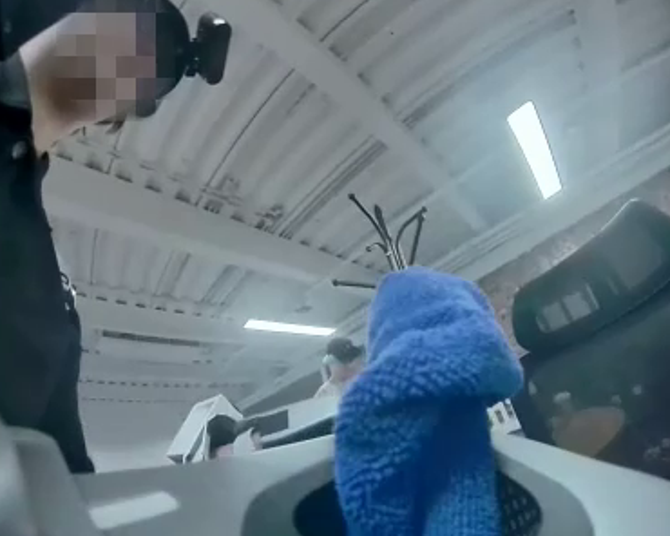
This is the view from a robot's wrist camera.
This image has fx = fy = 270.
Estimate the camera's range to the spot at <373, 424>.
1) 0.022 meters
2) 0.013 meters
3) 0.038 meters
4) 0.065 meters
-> 4
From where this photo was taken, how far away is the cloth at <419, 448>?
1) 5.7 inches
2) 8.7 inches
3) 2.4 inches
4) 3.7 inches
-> 3
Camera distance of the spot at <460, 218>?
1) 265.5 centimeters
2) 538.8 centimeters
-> 1
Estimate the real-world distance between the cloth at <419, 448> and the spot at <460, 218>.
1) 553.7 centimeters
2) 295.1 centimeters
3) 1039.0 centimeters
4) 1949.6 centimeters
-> 2
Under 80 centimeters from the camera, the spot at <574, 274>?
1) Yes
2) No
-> 1
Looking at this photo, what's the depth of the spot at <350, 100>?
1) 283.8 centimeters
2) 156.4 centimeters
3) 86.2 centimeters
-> 2
